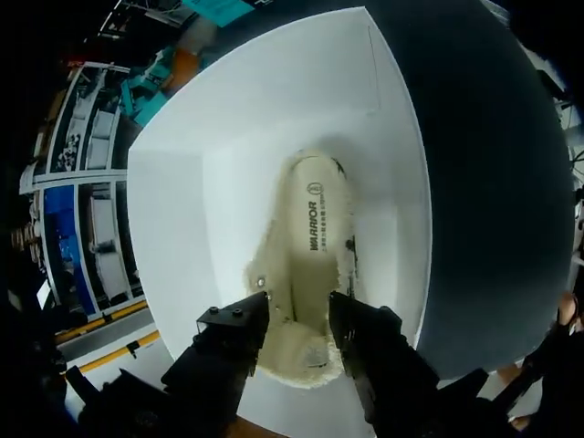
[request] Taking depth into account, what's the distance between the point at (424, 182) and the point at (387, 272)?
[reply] 4.4 in.
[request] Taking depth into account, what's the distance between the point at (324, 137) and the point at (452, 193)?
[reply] 6.8 in.
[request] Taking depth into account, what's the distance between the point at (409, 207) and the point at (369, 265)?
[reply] 3.2 in.
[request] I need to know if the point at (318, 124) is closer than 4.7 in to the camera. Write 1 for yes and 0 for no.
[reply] 0
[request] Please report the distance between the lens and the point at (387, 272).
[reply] 7.7 in.
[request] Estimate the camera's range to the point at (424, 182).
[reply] 7.0 in.
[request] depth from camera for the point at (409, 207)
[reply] 7.4 in.
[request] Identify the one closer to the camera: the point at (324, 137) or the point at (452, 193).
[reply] The point at (452, 193).
